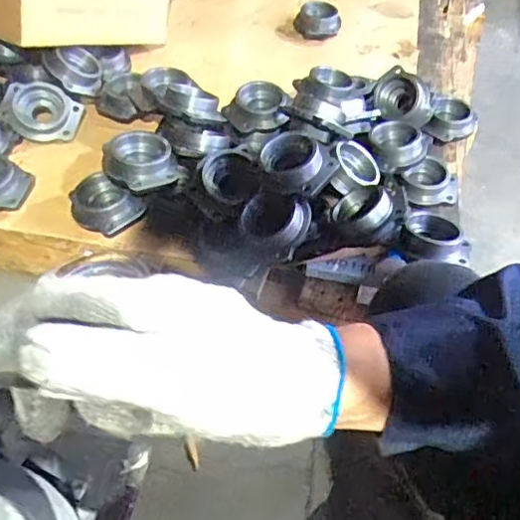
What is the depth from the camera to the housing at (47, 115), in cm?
97.0
